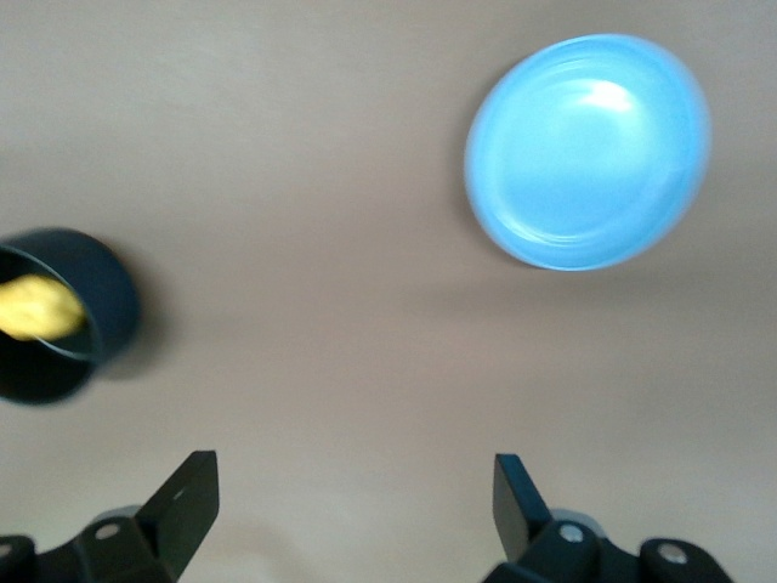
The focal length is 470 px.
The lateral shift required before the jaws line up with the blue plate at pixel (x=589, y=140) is 19.2 cm right.
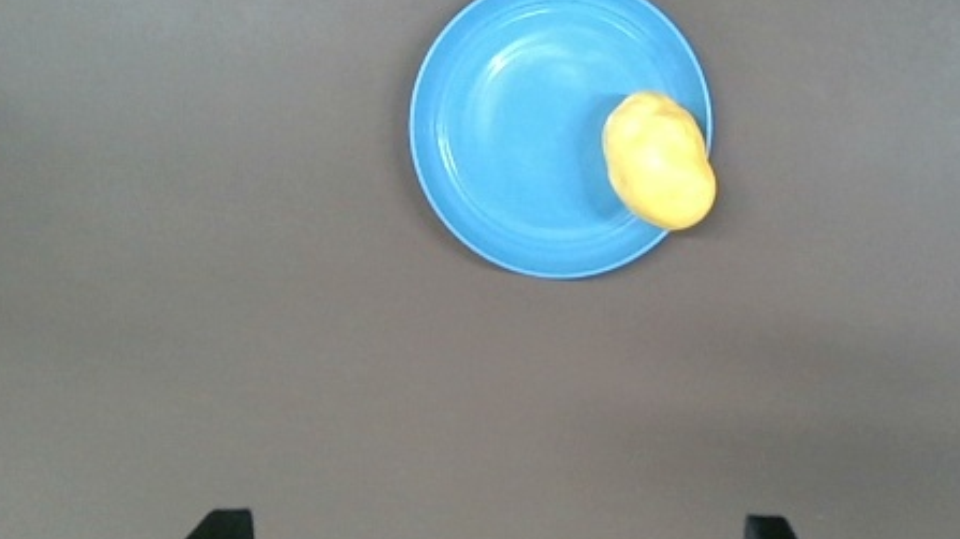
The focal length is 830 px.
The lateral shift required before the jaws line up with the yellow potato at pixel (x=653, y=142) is 7.1 cm right.
